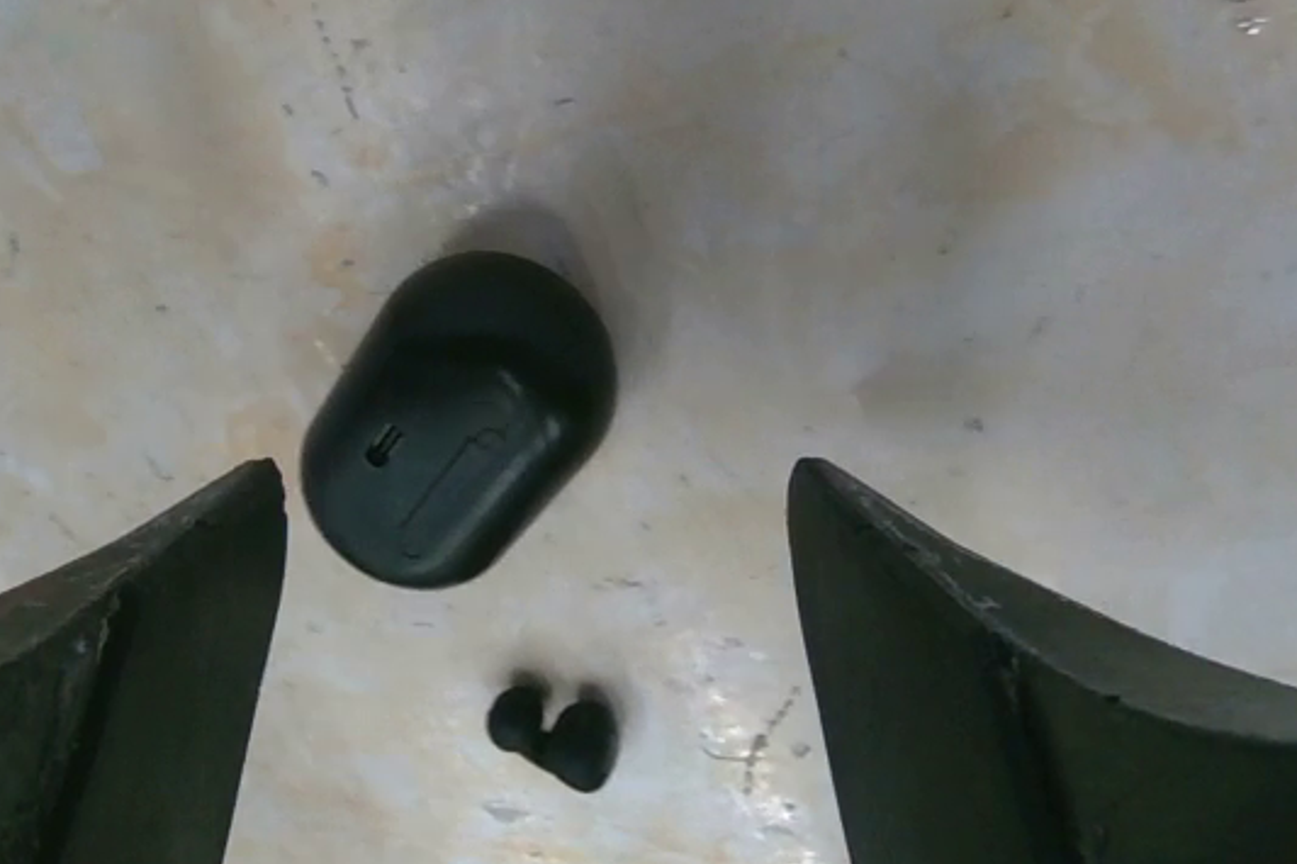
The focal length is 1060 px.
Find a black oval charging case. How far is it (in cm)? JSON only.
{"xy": [461, 422], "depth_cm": 15.5}
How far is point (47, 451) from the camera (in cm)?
22.7
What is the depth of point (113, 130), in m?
0.181
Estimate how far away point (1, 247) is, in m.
0.203
